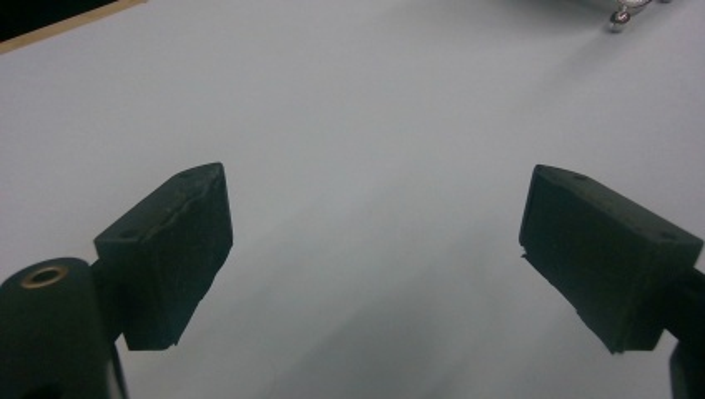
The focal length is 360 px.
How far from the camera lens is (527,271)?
131 mm

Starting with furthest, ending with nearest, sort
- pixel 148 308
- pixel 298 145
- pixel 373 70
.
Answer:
pixel 373 70
pixel 298 145
pixel 148 308

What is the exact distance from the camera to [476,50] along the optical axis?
0.230 meters

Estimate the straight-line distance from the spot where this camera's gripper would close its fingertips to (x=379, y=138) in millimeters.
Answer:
83

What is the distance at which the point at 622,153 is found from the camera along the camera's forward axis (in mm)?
162

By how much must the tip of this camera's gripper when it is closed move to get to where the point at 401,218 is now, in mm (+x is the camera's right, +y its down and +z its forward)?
(16, 13, 44)

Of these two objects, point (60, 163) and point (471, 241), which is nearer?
point (471, 241)

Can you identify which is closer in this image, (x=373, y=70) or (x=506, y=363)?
(x=506, y=363)

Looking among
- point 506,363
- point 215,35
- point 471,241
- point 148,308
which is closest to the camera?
point 148,308

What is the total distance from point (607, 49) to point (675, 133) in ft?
0.258

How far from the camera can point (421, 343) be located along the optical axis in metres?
0.119

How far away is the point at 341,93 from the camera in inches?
8.44

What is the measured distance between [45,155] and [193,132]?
8.6 centimetres

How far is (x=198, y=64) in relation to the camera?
255 millimetres

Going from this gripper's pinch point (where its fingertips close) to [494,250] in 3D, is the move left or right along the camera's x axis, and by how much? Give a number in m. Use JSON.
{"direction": "right", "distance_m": 0.050}

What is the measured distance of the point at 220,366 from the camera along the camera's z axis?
0.119 m

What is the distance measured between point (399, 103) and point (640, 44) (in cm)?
15.3

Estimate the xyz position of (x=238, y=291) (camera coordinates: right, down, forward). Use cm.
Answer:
(-4.3, 3.5, 13.7)

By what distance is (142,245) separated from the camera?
6.5 centimetres

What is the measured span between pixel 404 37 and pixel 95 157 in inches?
8.12

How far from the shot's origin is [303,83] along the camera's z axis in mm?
225

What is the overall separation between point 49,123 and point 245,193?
15.8 centimetres

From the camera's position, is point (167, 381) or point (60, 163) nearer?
point (167, 381)

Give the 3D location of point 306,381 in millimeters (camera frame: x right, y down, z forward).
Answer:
(-15, 57, 114)

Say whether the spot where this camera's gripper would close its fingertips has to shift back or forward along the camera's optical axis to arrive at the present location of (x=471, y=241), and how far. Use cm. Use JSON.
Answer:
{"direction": "forward", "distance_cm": 3.3}

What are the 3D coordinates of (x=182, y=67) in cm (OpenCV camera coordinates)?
(-12.2, -9.4, 25.5)

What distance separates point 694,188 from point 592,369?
95 millimetres
